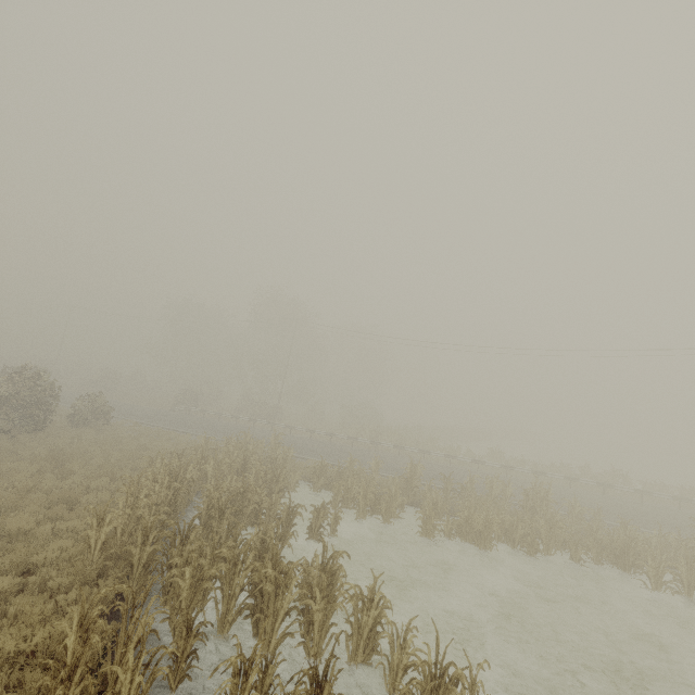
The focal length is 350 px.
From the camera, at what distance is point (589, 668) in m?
8.12

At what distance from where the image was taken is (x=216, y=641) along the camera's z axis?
22.4 feet

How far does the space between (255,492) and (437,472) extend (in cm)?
1457

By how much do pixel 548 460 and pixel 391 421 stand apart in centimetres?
2325

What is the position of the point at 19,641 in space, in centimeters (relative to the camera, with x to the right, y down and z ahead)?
(-507, 454, 537)

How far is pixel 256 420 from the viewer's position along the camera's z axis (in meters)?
32.9

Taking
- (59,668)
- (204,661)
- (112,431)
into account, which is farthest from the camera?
(112,431)

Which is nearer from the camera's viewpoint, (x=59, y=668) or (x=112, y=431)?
(x=59, y=668)

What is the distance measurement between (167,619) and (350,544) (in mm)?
7605

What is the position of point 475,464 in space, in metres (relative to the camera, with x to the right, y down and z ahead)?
(10.45, 9.56, 28.47)

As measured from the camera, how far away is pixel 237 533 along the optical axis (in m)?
8.61

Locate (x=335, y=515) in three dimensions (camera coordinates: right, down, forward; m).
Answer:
(-0.44, 5.95, 12.32)

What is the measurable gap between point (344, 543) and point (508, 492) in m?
8.46

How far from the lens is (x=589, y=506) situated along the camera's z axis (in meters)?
19.1

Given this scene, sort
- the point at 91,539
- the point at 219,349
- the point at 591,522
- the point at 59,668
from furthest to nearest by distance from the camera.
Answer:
the point at 219,349 > the point at 591,522 > the point at 91,539 > the point at 59,668

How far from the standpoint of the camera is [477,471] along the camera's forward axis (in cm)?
2534

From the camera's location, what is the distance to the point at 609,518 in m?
17.5

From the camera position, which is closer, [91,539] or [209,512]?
[91,539]

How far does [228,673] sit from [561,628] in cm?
887

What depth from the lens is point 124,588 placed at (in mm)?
5504

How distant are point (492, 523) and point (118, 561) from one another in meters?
11.7
